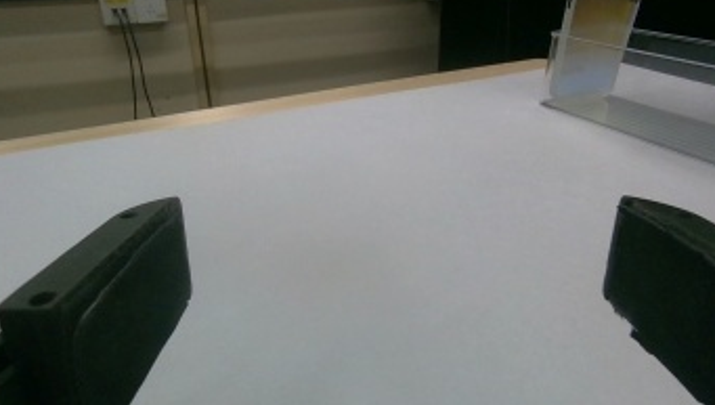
Depth estimate for the surface at (128, 269), please. Answer in a sentence.
The surface at (128, 269) sits about 0.071 m away.
Depth estimate for the surface at (453, 357), please. Answer in a sentence.
The surface at (453, 357) sits about 0.200 m away.
Depth estimate for the surface at (500, 267), please. Answer in a sentence.
The surface at (500, 267) sits about 0.251 m away.
Depth estimate for the surface at (68, 45), please. Answer in a sentence.
The surface at (68, 45) sits about 1.204 m away.
Depth estimate for the surface at (439, 326), please. Answer in a sentence.
The surface at (439, 326) sits about 0.214 m away.
